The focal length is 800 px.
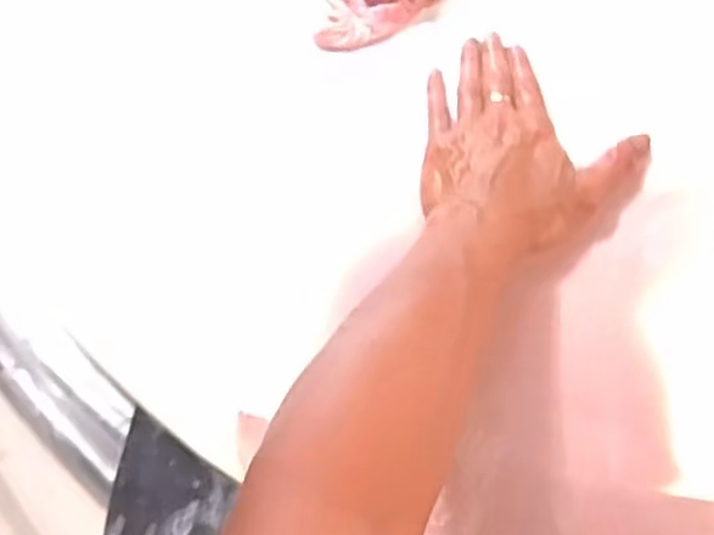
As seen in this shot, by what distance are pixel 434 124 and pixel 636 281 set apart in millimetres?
163

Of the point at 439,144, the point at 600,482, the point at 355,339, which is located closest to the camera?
the point at 355,339

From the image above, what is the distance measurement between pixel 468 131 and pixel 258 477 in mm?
292

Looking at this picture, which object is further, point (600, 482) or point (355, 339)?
point (600, 482)

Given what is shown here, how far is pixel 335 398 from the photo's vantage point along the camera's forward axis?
1.039 feet

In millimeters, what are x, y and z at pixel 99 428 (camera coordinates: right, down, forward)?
(-178, 111, 546)

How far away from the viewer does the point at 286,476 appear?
0.924 ft

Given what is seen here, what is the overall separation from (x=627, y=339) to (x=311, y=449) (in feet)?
0.799

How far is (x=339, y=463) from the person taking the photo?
28.6 centimetres

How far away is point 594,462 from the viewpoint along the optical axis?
0.452 metres

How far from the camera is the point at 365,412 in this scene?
1.008 feet

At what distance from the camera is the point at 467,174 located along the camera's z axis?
481mm

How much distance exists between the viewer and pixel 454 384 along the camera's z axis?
0.356m

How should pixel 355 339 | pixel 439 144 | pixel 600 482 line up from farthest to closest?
pixel 439 144 → pixel 600 482 → pixel 355 339

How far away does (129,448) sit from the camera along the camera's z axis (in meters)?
0.515

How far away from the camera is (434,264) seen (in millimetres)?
404

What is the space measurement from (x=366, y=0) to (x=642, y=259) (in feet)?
0.885

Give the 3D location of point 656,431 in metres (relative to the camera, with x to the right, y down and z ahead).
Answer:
(0.171, 0.093, 0.447)

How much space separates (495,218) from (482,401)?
0.357 feet

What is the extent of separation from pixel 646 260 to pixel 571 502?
0.150 m

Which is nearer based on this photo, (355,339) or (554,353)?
(355,339)

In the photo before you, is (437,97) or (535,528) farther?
(437,97)

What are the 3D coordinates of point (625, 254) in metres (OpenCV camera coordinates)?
(0.162, -0.007, 0.477)
